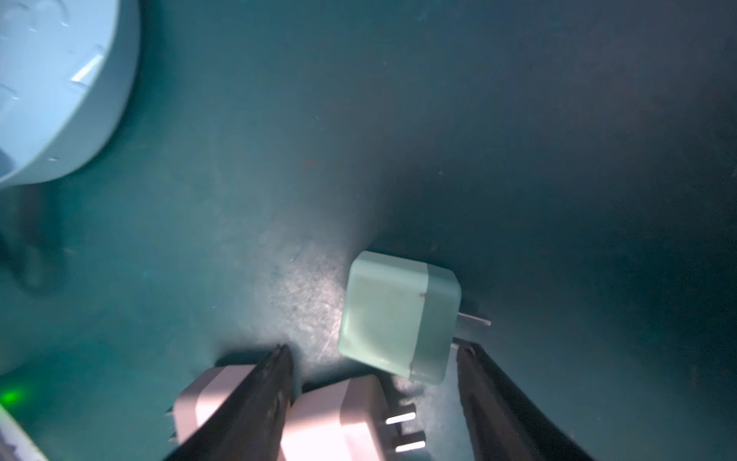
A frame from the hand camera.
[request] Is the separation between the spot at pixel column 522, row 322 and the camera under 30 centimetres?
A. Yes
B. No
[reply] A
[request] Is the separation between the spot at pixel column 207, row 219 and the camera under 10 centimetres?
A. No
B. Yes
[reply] A
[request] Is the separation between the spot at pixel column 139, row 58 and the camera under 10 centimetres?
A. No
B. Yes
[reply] A
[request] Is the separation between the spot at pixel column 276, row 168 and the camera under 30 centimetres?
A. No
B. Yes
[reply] B
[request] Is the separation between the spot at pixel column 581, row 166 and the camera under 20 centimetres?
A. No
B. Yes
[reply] B
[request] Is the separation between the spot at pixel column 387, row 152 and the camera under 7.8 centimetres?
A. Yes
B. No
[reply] B
